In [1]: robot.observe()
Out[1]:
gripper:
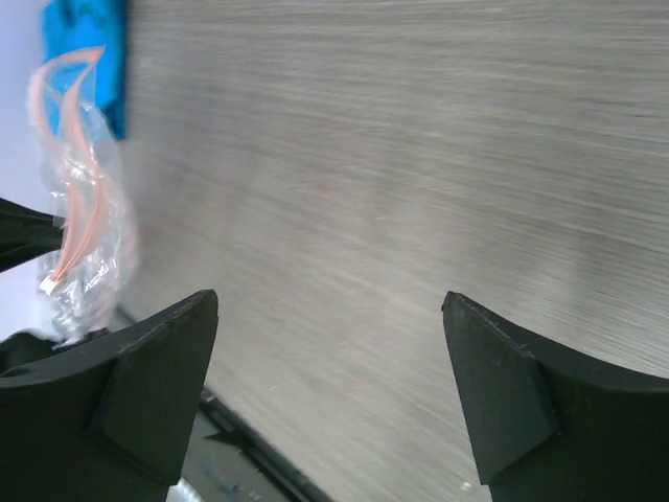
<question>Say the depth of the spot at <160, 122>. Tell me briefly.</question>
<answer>Estimated at 48.6 cm.</answer>
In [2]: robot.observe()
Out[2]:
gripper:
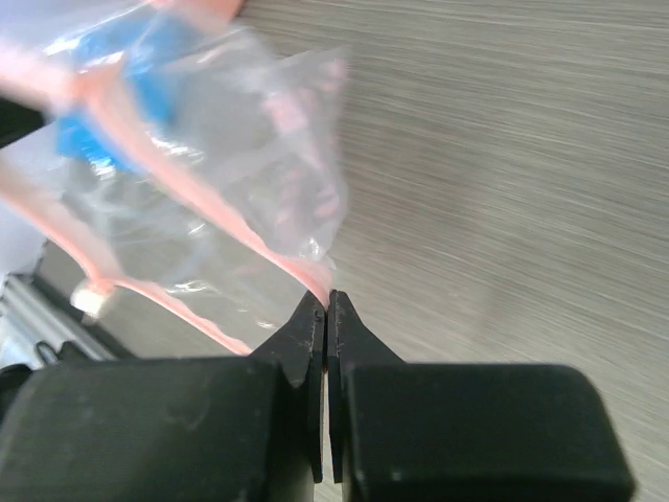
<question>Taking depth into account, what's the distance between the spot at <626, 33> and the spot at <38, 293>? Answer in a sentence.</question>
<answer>It's about 84.3 cm.</answer>
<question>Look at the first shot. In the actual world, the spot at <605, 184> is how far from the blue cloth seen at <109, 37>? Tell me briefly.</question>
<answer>Close to 56.7 cm.</answer>
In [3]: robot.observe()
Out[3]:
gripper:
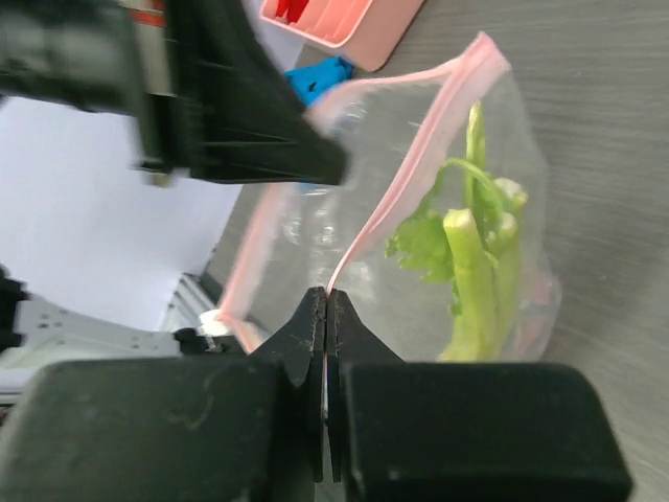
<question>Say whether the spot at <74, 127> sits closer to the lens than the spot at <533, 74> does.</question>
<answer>no</answer>
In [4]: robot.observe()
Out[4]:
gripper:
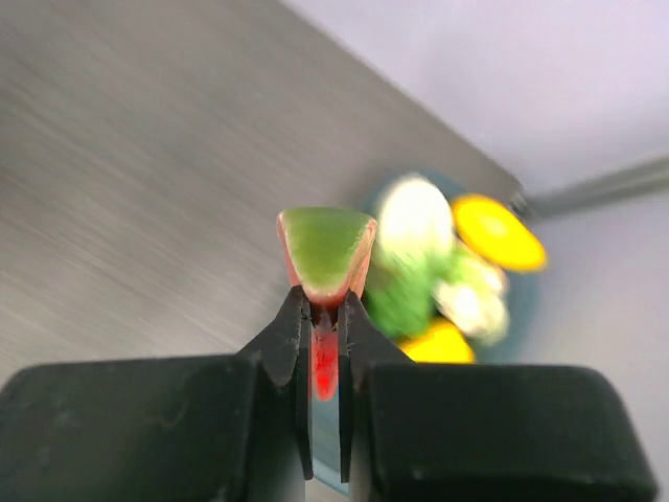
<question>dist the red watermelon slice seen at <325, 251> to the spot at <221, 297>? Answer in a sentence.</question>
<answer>It comes to 36.2 cm.</answer>
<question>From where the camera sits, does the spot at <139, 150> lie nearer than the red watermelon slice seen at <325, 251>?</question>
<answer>no</answer>
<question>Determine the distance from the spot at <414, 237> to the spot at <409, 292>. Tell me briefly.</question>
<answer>Somewhere around 5.9 cm.</answer>
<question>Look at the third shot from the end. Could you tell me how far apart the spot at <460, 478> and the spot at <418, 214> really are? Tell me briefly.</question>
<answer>Estimated: 36.4 cm.</answer>
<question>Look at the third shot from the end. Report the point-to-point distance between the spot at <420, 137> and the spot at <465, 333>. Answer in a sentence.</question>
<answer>It comes to 18.5 cm.</answer>
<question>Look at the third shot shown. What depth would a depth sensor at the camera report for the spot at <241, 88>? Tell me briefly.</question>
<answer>Roughly 19.4 cm from the viewpoint.</answer>
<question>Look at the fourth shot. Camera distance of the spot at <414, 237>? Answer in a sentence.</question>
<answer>The camera is 43.5 cm from the spot at <414, 237>.</answer>
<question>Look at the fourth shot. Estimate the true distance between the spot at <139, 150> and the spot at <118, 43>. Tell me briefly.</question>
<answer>Best guess: 13.0 cm.</answer>
